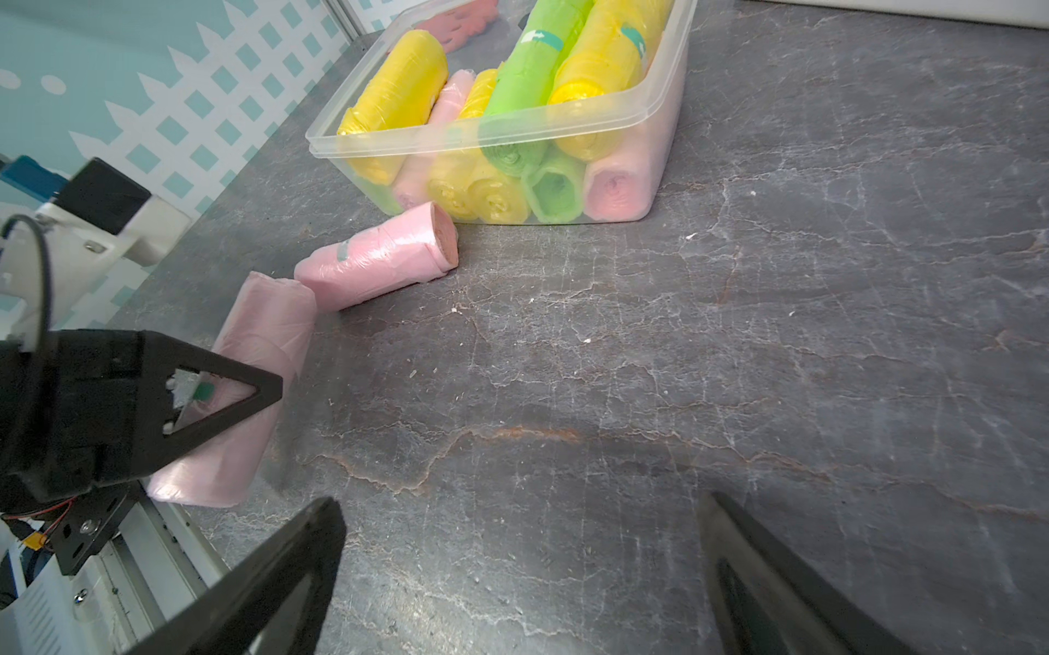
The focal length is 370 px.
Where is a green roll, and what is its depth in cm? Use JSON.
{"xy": [551, 180], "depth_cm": 25.1}
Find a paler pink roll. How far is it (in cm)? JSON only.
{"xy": [410, 185], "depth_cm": 31.1}
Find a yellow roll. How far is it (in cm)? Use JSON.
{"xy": [395, 103], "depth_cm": 31.5}
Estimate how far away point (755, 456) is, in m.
0.175
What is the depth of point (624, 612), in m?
0.165
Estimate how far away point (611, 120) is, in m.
0.192
